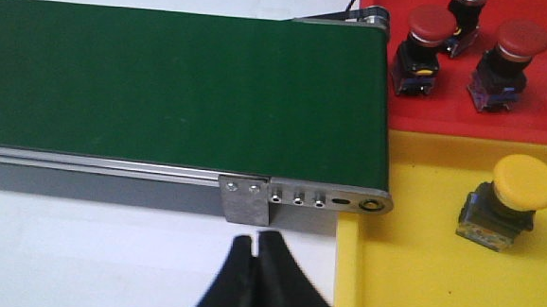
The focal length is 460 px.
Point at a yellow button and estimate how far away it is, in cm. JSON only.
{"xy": [524, 181], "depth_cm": 29.0}
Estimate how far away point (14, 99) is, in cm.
34.6
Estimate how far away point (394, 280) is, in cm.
33.4
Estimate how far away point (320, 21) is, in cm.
38.6
